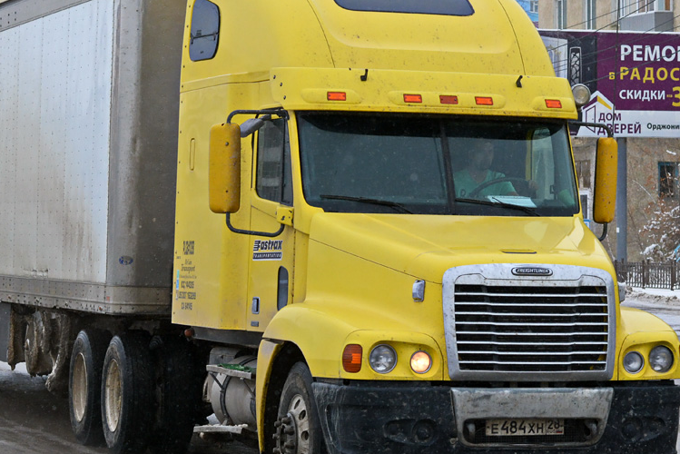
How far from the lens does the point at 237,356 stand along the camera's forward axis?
10.7 meters

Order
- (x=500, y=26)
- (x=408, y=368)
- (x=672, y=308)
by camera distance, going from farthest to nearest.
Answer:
(x=672, y=308)
(x=500, y=26)
(x=408, y=368)

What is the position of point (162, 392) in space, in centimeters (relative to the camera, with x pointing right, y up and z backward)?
(-136, -126, -1178)

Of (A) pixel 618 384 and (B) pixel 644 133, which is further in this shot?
(B) pixel 644 133

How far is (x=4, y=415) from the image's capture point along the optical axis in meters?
14.9

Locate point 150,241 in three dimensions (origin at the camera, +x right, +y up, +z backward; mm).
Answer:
(-1480, -110, -12019)

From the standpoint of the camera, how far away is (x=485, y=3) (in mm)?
10513

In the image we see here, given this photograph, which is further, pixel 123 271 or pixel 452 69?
pixel 123 271

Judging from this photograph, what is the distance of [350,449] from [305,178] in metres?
1.84

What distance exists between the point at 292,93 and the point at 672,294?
3287cm

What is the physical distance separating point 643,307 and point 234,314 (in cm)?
2888

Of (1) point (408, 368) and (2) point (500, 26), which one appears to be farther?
(2) point (500, 26)

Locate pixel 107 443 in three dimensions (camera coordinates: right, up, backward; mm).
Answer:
(-1838, -1711, -12236)

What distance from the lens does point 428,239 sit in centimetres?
904

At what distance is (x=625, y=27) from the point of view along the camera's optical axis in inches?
2329

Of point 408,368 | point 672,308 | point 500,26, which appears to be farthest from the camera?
point 672,308

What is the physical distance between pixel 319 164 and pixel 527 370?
6.29 ft

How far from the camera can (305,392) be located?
9062 mm

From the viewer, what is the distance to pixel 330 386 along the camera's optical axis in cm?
870

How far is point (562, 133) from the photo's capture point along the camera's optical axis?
1009 cm

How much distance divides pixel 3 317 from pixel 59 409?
1145 millimetres

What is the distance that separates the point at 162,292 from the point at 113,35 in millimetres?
2061

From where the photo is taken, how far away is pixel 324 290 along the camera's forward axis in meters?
9.37
